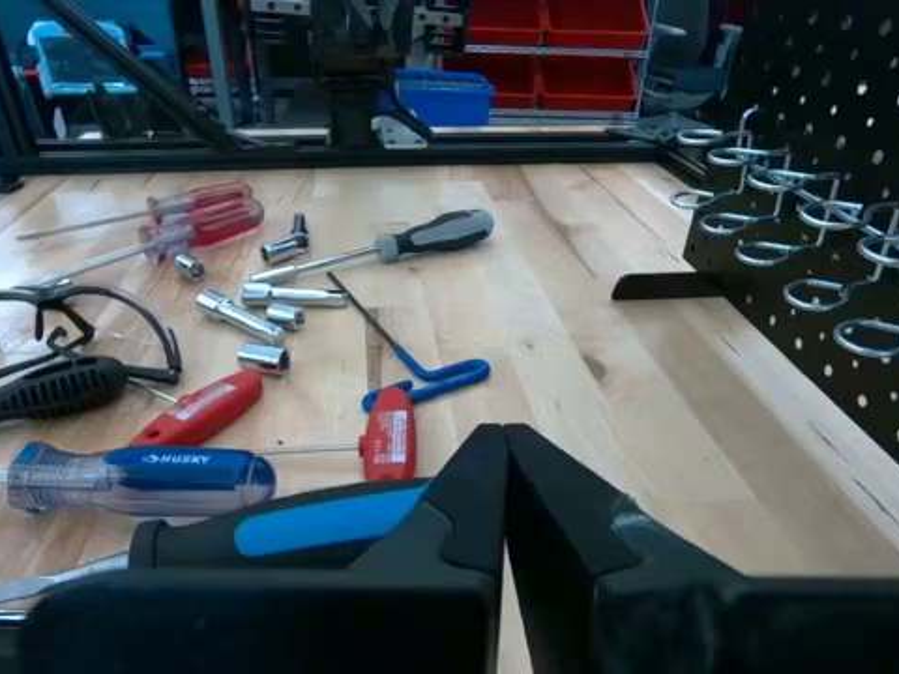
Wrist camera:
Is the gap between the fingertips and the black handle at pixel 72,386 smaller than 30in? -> yes
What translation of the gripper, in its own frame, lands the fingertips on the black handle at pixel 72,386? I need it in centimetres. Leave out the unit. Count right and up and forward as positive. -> -20.3, -7.5, 18.4
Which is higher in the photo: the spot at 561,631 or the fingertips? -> the fingertips
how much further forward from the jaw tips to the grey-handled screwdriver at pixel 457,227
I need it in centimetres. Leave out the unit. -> 39.6
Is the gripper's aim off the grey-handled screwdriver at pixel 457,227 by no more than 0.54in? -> no
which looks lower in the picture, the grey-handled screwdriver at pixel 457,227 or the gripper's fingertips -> the gripper's fingertips
